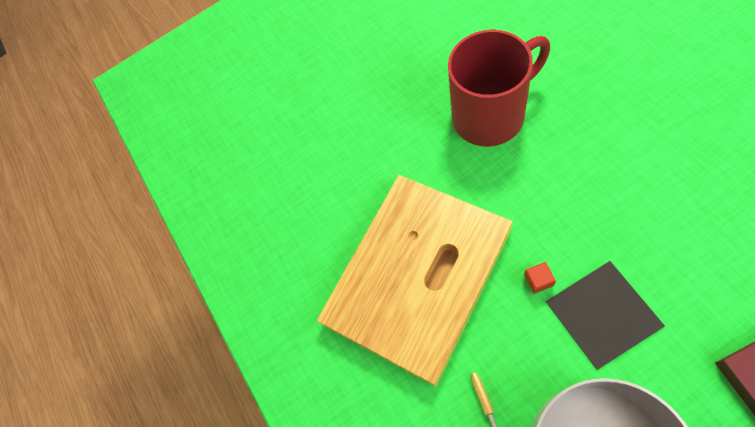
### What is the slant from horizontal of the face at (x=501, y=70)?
90°

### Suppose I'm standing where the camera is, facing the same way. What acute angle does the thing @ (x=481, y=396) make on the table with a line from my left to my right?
71°

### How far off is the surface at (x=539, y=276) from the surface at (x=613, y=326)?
3 inches

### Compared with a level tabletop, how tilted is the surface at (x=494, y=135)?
90°

